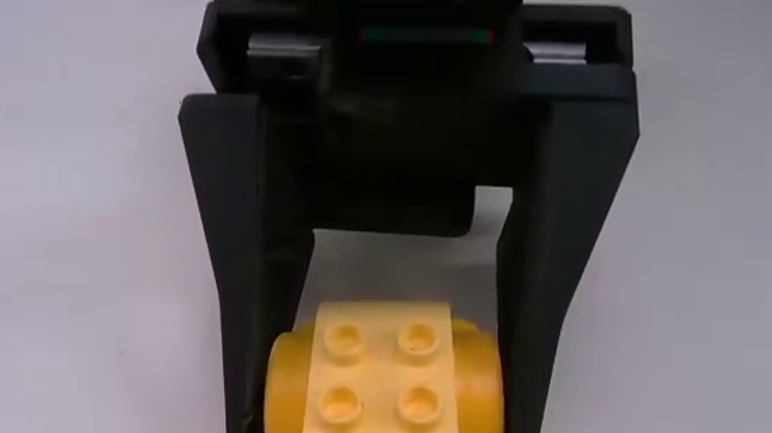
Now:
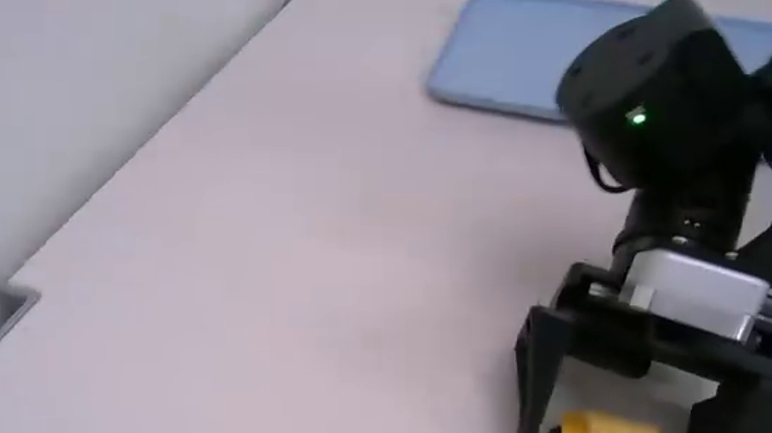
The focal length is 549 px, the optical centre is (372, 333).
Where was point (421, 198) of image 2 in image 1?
[102, 77]
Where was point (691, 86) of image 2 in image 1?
moved
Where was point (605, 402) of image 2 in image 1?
[393, 291]
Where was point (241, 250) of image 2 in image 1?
out of view
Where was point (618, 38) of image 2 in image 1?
moved
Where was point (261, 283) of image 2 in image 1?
out of view
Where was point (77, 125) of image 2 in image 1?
out of view
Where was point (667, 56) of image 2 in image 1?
moved
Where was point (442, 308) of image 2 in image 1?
[117, 216]
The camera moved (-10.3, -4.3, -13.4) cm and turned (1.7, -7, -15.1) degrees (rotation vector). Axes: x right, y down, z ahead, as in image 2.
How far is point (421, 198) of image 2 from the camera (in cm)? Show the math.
Match in image 1: (102, 77)
Lens distortion: small
Corrected for the turn = (102, 77) rotated by (-1.7, 7, 15.1) degrees = (251, 57)
Shift in x = 251 - 421 = -170 px
Pixels from centre = 251 - 372 = -121 px
Depth = (focal length · move right - pixels from centre · move ahead) / shift = (549 · (-10.3) - (-121) · (-13.4)) / (-170) = (-5654.7 - 1621.4) / (-170) = -7276.1 / (-170) = 42.8 cm
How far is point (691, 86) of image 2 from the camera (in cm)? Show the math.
Match in image 1: it moved, so can't triangulate
Estimated depth ≈ 23.4 cm
